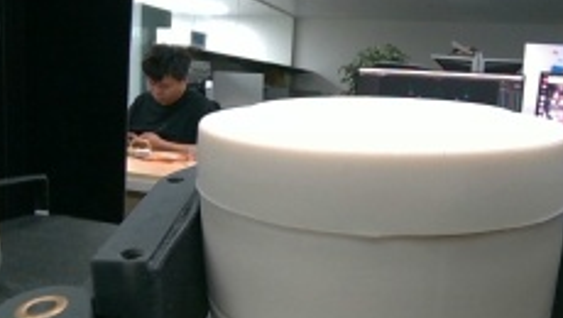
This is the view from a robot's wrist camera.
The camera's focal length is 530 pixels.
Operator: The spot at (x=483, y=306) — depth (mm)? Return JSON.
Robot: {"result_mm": 63}
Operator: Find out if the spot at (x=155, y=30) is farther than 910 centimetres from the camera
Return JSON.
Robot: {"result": false}
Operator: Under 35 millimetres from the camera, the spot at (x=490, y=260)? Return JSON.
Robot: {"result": false}
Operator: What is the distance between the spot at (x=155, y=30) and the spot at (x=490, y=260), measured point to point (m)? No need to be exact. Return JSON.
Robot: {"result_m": 4.61}
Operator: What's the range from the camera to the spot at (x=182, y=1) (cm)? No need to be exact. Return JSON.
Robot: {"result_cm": 465}
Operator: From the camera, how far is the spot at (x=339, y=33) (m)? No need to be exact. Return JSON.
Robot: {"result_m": 5.67}
